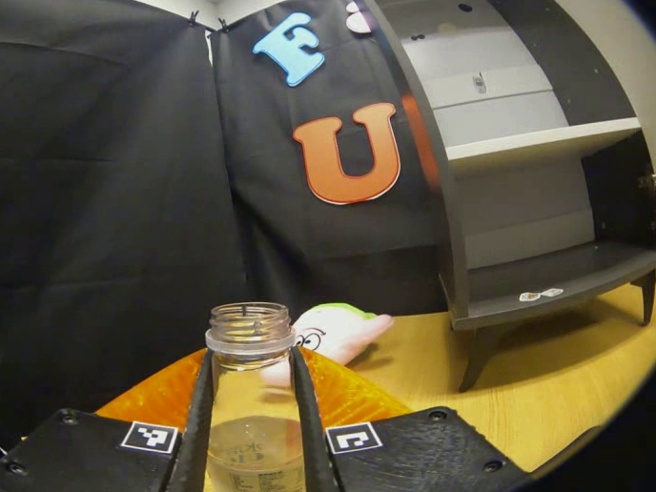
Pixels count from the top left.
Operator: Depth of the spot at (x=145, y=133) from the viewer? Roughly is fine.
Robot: I'd estimate 0.70 meters.
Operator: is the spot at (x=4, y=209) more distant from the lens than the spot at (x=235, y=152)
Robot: no
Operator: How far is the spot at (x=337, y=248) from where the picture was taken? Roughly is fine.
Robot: Close to 0.85 meters.
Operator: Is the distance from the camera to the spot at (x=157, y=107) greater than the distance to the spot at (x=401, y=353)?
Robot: yes
